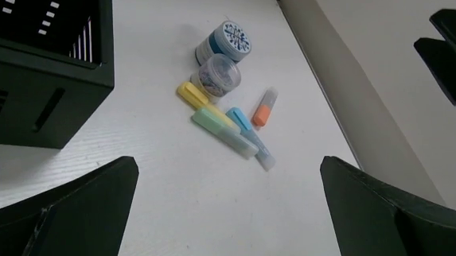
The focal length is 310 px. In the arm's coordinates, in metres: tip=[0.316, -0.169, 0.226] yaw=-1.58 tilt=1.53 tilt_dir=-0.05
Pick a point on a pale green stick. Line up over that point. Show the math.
Pale green stick: pixel (218, 128)
Going straight down, the gripper lands at: (78, 252)
Error right in the image ≈ 0.138 m
Error up in the image ≈ 0.194 m
Image right, in the arm's axes = (cos(yaw), sin(yaw)) = (cos(-1.58), sin(-1.58)) = (-0.009, -1.000)
Image up, in the arm's axes = (-sin(yaw), cos(yaw)) = (1.000, -0.009)
Move = error right × image right + error up × image up = 0.138 × (-0.009, -1.000) + 0.194 × (1.000, -0.009) = (0.193, -0.140) m
Target = tip + move = (0.316, -0.169) + (0.193, -0.140) = (0.509, -0.309) m
Length of the move = √(0.193² + (-0.140)²) = 0.238 m
Already lined up (within 0.02 m)? 0.238 ≥ 0.02, so no
